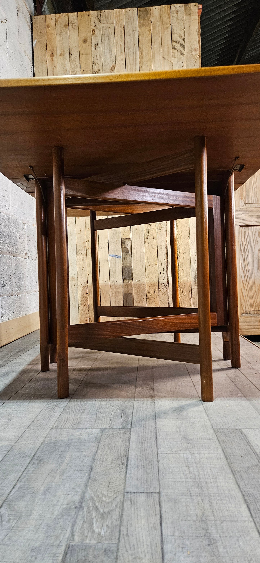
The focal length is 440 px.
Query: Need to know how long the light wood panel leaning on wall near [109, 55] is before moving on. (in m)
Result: 1.83 metres end to end.
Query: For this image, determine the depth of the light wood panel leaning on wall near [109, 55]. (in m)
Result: About 2.70 metres.
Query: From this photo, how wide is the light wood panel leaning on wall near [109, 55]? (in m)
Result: 1.01 metres wide.
